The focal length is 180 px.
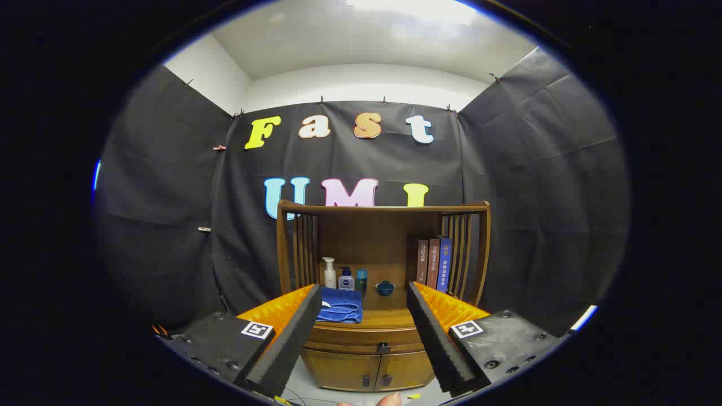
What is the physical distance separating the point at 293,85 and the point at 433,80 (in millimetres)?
1410

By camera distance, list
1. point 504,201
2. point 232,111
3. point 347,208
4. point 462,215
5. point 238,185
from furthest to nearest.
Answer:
point 232,111 → point 238,185 → point 504,201 → point 462,215 → point 347,208

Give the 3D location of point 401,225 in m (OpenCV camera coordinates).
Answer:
(0.156, 0.075, 0.775)

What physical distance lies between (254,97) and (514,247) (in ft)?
8.276

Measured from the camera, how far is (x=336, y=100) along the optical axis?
1.251 m

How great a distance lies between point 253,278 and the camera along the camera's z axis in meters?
1.042

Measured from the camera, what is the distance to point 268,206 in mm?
1072

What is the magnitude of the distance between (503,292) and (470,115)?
1462 mm

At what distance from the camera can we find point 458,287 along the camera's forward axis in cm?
54.1

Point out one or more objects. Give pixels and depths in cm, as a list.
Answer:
- smaller dark blue pump bottle [346, 279]: 65.0 cm
- folded blue towel [339, 305]: 47.7 cm
- countertop [389, 318]: 47.6 cm
- wooden cabinet [383, 248]: 76.8 cm
- small dark blue bowl [384, 288]: 64.1 cm
- small dark knob [383, 347]: 36.9 cm

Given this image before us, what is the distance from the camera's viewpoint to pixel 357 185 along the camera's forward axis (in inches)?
43.59

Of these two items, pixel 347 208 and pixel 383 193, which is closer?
pixel 347 208

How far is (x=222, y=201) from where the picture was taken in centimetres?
105.0

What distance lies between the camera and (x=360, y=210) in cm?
43.4

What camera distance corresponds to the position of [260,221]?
1.060 m

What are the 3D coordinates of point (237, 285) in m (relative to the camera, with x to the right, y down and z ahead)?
(-0.953, 0.638, 1.027)

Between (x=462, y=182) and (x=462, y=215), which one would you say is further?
(x=462, y=182)

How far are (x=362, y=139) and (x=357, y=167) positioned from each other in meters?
0.248
